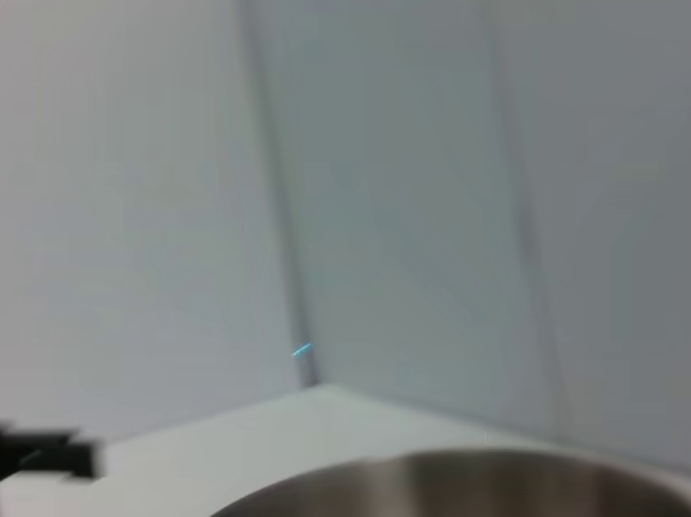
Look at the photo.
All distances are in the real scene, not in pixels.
Estimate the distance that separates the spot at (83, 388) and the spot at (85, 6).
Answer: Straight line: 395 mm.
I'd like the distance from the camera to the spot at (83, 388).
Answer: 889 mm from the camera.
How long would a straight line from the spot at (168, 437) to the spot at (138, 314) be?
Answer: Looks like 134 mm.
